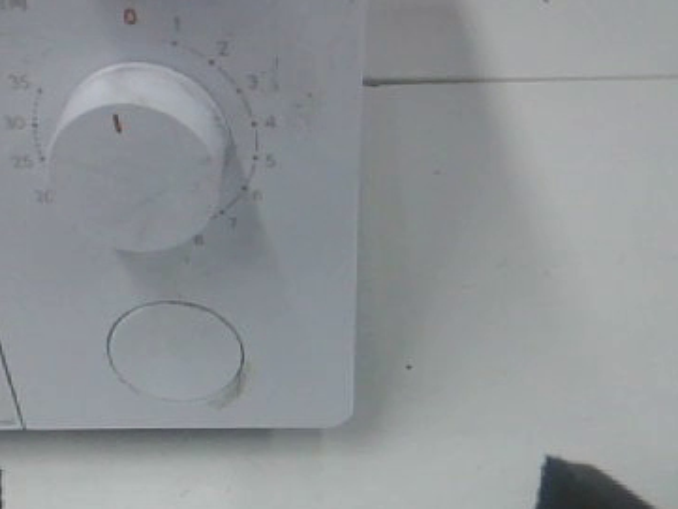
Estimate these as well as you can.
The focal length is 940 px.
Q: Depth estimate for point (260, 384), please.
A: About 0.250 metres.
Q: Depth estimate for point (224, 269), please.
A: About 0.227 metres.
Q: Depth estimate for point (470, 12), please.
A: About 0.551 metres.
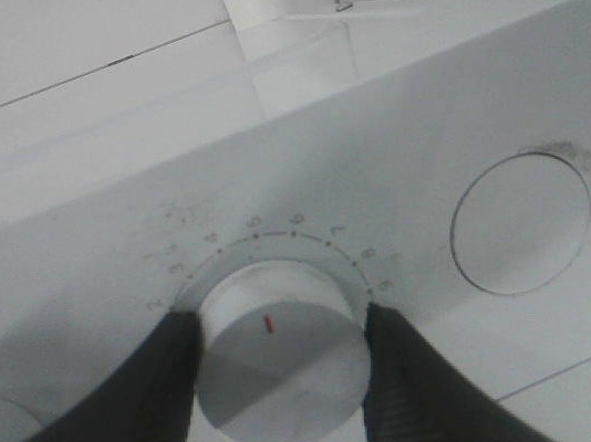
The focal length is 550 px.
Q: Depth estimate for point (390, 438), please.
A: About 0.101 metres.
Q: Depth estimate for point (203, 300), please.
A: About 0.122 metres.
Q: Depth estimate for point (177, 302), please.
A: About 0.121 metres.
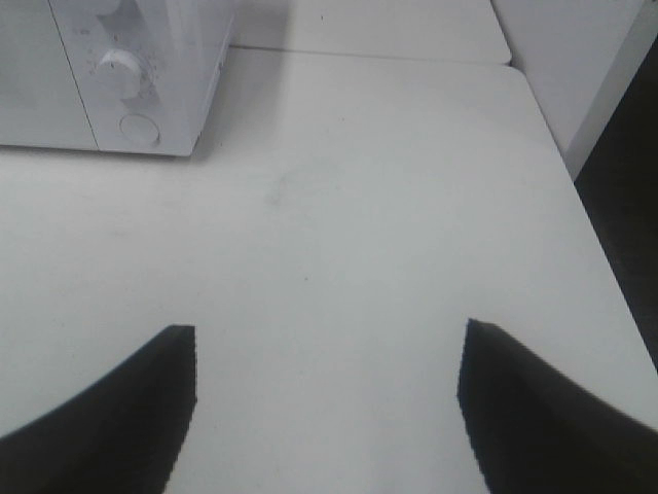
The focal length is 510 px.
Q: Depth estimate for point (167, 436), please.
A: About 0.100 metres.
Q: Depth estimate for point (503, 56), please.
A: About 0.735 metres.
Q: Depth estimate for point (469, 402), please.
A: About 0.116 metres.
